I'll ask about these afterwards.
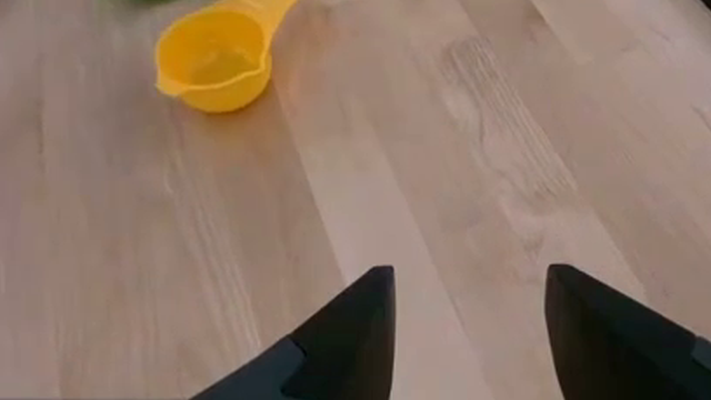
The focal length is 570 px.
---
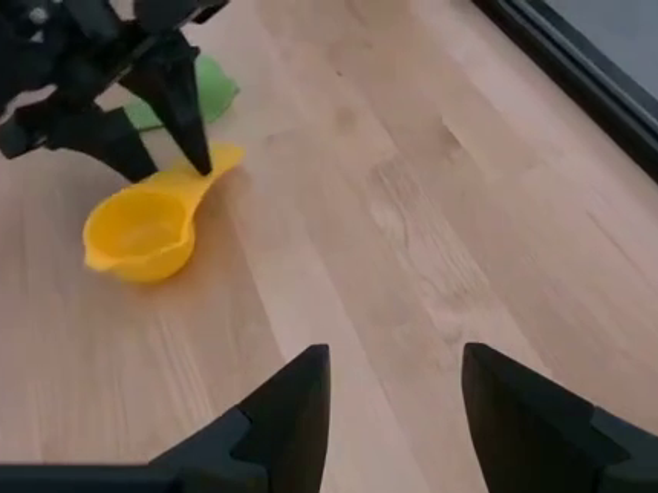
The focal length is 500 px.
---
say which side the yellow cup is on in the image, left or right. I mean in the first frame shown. Left.
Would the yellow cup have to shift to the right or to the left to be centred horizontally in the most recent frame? Right.
